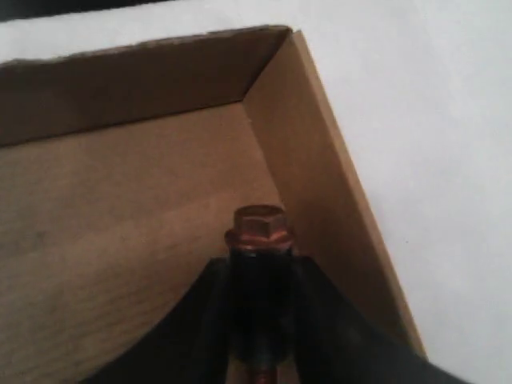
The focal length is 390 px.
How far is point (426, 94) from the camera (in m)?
0.212
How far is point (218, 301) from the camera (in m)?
0.089
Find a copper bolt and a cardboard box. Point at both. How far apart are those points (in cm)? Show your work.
Copper bolt: at (260, 228), depth ≈ 10.3 cm
Cardboard box: at (193, 128), depth ≈ 16.3 cm
Difference across the image ≈ 4.3 cm
Depth difference = 16.3 - 10.3 = 6.0 cm
Distance = √(difference across the image² + depth difference²) = √(4.3² + 6.0²) = 7.4 cm
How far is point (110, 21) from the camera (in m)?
0.166
